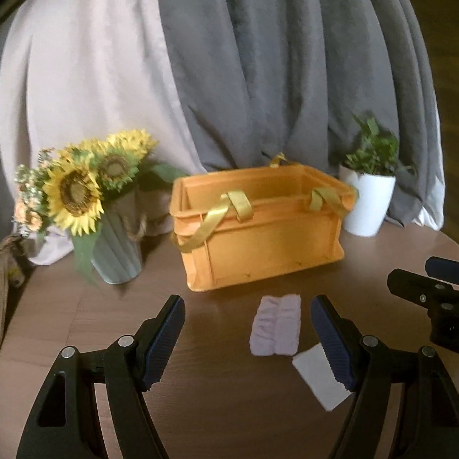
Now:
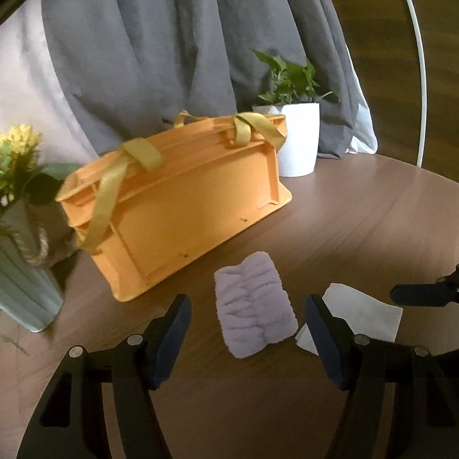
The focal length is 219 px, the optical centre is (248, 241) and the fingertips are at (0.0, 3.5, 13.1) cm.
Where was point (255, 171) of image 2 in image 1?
[319, 230]
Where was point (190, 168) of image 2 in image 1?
[271, 220]
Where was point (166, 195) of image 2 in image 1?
[247, 233]
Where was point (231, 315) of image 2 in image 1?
[259, 327]
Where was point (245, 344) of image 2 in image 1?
[260, 347]
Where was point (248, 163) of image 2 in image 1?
[315, 224]
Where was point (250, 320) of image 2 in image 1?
[269, 334]
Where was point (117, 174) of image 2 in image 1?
[219, 213]
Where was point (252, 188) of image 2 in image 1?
[313, 242]
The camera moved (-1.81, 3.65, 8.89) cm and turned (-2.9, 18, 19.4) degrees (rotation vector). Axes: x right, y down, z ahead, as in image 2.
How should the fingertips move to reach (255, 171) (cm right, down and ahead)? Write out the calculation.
Match in image 1: (319, 230)
Lens distortion: small
Without the rotation = (319, 230) rotated by (2.9, -18, -19.4) degrees = (240, 209)
Parallax in y = 209 - 171 = 38 px
Pixels from centre = 209 - 241 = -32 px
Depth = (focal length * move down - pixels from centre * move ahead) / parallax = (219 * 3.65 - (-32) * 8.89) / 38 = (799.35 - (-284.48)) / 38 = 1083.83 / 38 = 28.5 cm
Right of the camera: about 0.9 cm
Down from the camera: about -9.5 cm
From the fingertips = (right, down, depth) - fingertips = (0.9, -9.5, 28.5) - (0.0, 3.5, 13.1) = (0.9, -13.0, 15.4) cm
Between the fingers? no
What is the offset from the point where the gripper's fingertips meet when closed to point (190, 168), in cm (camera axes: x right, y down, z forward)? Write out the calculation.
Match in image 1: (271, 220)
Lens distortion: too large to triangulate
Depth by eye: about 20.5 cm
Right of the camera: about -5.7 cm
Down from the camera: about -7.3 cm
From the fingertips = (right, down, depth) - fingertips = (-5.7, -7.3, 20.5) - (0.0, 3.5, 13.1) = (-5.7, -10.8, 7.4) cm
Between the fingers? no
